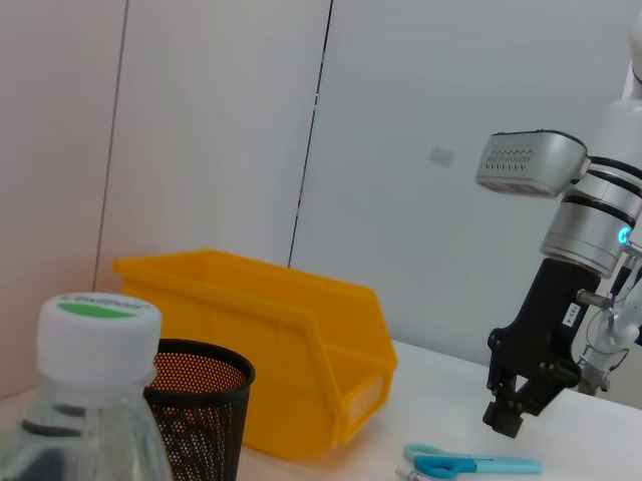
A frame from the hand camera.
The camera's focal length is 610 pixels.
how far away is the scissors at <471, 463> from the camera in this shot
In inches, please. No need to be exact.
20 inches
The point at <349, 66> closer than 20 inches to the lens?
No
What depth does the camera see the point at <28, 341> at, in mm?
505 millimetres
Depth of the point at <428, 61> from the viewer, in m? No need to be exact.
0.83 metres
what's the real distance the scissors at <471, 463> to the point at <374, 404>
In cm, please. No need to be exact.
9 centimetres
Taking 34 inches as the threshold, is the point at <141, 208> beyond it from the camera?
No
